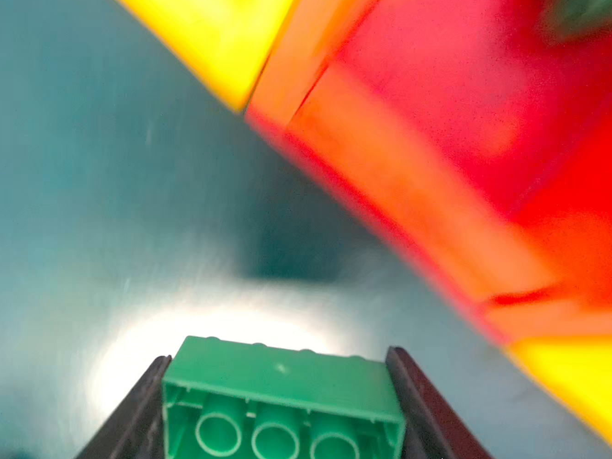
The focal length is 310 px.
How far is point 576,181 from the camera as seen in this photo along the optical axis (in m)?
0.14

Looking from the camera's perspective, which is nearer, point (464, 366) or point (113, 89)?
point (113, 89)

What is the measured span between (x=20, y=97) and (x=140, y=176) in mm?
65

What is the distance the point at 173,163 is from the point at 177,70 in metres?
0.04

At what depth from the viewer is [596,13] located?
0.388ft

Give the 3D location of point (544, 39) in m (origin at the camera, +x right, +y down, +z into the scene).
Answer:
(0.097, -0.074, 0.135)

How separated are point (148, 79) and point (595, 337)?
7.13 inches

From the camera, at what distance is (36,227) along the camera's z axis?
13.1 centimetres

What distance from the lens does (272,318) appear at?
14.9cm

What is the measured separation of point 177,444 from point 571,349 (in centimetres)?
12.2

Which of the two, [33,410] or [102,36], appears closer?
[102,36]

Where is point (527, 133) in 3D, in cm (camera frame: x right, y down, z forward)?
(9.2, -3.9, 14.1)

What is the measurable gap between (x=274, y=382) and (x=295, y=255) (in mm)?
69

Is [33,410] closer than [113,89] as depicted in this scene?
No

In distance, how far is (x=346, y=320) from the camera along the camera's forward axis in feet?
0.50

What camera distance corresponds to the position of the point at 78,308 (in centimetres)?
14.0

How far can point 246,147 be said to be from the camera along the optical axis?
0.440ft

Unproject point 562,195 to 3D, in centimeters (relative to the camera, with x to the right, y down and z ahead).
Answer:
(9.9, -1.3, 13.6)

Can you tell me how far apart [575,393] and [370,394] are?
0.09 meters

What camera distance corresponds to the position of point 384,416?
8.0cm

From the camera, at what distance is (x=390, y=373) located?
0.09m
